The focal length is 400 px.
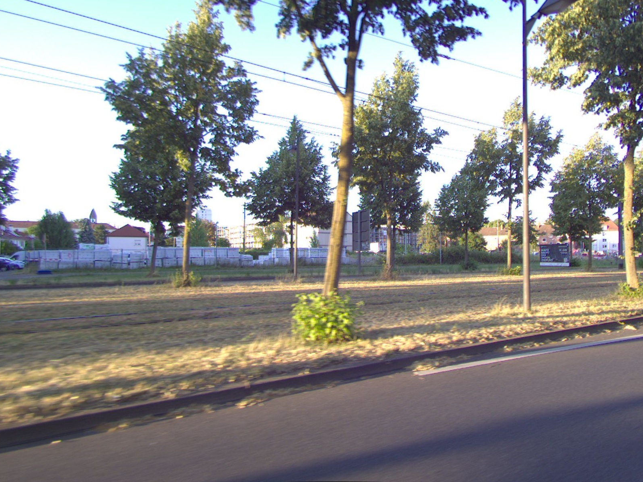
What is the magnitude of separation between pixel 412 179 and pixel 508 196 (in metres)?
11.0

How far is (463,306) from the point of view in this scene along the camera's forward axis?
341 inches

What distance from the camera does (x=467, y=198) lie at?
127ft

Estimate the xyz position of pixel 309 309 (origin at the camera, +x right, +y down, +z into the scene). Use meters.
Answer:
(-0.18, 1.00, 6.01)

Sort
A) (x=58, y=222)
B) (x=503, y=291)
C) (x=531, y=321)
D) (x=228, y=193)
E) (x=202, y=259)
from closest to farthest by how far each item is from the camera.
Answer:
(x=531, y=321) → (x=503, y=291) → (x=228, y=193) → (x=202, y=259) → (x=58, y=222)

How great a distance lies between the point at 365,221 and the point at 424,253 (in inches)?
943

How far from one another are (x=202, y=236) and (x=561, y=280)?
158 feet

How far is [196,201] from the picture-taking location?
2842 cm

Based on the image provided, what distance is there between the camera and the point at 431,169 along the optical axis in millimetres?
21171

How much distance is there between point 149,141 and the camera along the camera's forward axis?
15906 millimetres

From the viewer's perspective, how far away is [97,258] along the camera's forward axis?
3569 centimetres

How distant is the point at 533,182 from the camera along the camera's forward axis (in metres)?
27.5

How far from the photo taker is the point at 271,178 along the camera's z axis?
29173mm

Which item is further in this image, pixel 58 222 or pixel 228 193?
pixel 58 222

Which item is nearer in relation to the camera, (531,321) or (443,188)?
(531,321)

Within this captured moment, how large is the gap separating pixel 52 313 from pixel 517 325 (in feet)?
29.5

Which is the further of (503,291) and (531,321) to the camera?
(503,291)

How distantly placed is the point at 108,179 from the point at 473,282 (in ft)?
73.3

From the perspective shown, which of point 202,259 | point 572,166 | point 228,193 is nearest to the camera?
point 228,193

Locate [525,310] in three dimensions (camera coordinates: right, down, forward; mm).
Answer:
(3984, 1308, 7539)

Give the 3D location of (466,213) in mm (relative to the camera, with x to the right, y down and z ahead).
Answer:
(14654, -2724, 39296)

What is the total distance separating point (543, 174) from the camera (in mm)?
27041

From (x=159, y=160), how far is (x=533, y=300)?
2337 centimetres
